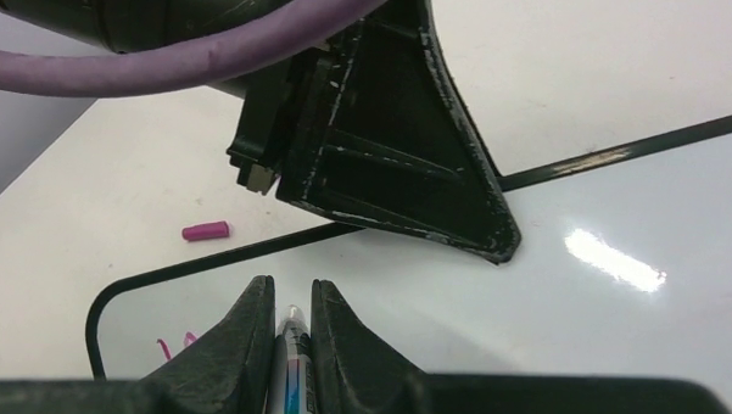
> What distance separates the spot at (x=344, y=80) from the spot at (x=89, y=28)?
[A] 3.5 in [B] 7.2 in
[A] 3.5 in
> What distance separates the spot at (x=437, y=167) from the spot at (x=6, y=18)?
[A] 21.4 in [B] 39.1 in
[A] 21.4 in
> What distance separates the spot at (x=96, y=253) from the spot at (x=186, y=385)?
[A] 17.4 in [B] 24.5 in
[A] 17.4 in
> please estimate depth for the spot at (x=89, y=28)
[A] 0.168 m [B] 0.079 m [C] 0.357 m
[A] 0.168 m
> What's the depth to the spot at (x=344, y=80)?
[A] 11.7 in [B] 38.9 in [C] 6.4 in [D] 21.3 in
[C] 6.4 in
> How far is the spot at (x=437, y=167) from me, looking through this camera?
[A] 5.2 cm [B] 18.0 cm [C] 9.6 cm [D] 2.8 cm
[B] 18.0 cm
